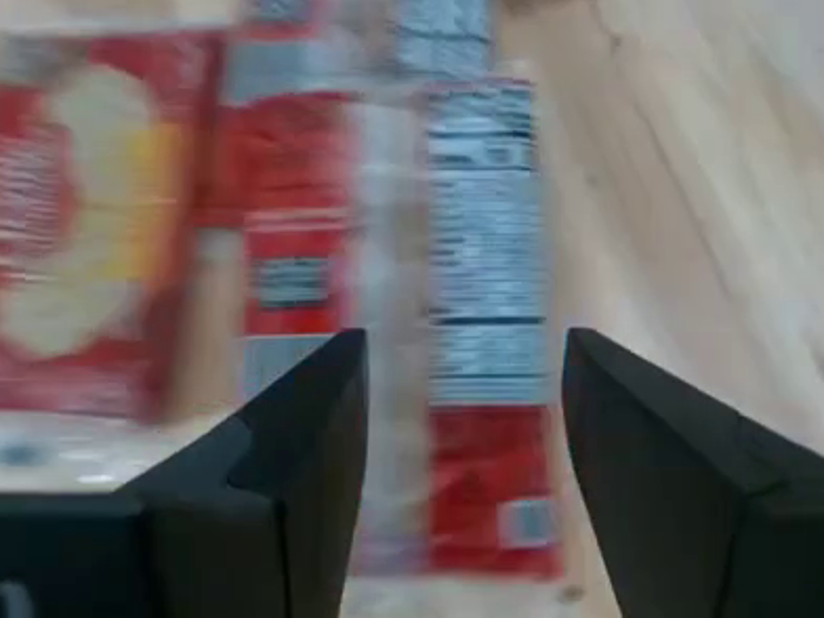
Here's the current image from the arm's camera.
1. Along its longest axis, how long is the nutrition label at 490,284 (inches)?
around 4.4 inches
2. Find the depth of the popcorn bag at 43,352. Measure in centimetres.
around 24.6 centimetres
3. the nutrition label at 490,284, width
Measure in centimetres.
around 3.5 centimetres
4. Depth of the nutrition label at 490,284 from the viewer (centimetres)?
around 21.7 centimetres
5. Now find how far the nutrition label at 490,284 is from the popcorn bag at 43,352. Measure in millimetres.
around 164 millimetres
